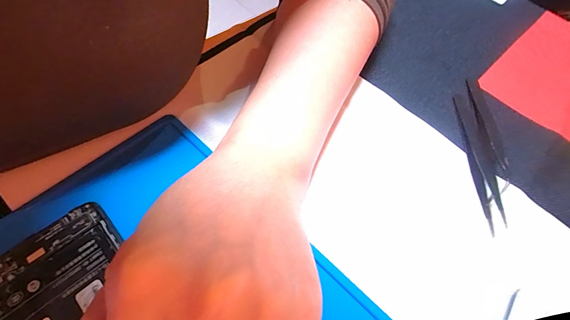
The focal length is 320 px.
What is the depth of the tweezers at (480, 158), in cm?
21.9
